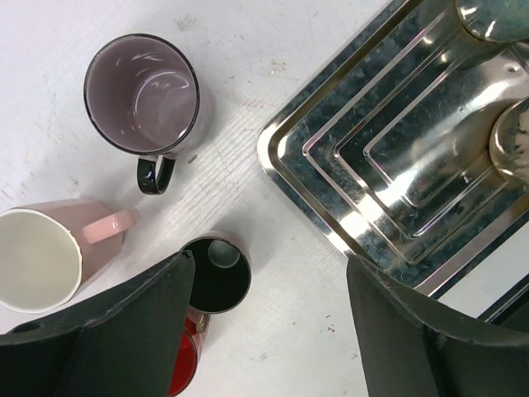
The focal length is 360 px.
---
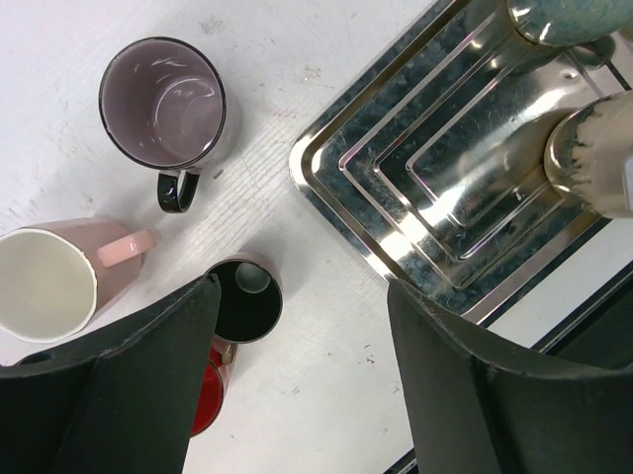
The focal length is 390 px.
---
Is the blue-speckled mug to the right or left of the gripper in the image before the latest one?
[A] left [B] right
B
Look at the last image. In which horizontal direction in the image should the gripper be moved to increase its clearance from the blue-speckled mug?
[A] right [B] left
B
